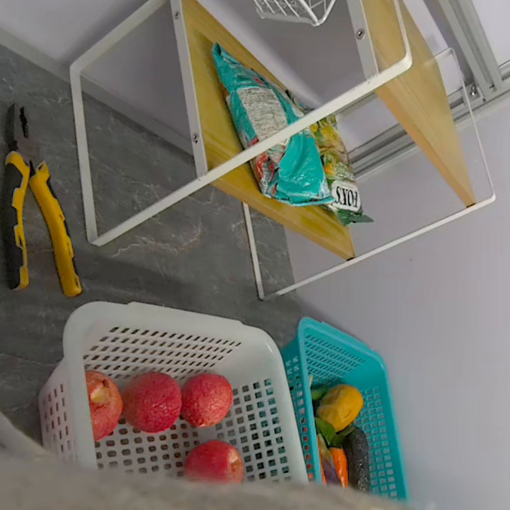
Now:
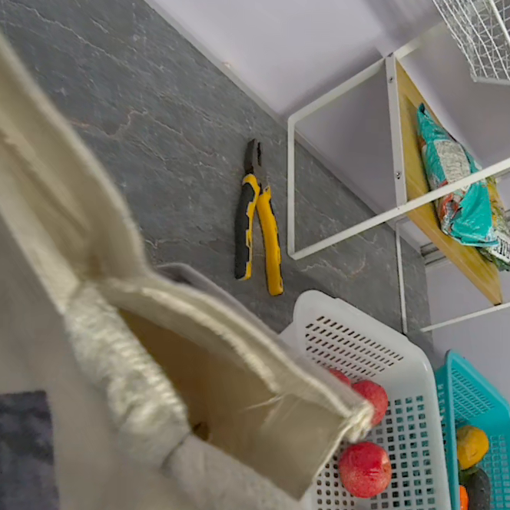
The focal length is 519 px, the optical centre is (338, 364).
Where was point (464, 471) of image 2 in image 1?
[336, 436]
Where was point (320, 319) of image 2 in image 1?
[115, 329]
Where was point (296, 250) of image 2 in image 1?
[98, 234]
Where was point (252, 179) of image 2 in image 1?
[17, 158]
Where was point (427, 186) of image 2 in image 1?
[238, 144]
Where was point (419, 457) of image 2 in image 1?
[274, 445]
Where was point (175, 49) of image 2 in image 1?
out of view
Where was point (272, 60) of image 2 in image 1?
out of view
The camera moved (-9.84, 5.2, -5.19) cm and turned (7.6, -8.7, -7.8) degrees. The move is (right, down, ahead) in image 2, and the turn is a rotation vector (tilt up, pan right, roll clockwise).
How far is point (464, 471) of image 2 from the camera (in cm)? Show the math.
Same point in image 1: (336, 436)
Lens distortion: small, but non-square pixels can throw off triangulation
Depth by eye ≈ 83.4 cm
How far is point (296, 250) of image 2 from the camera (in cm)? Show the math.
Same point in image 1: (98, 234)
Lens distortion: small, but non-square pixels can throw off triangulation
Depth by eye ≈ 65.2 cm
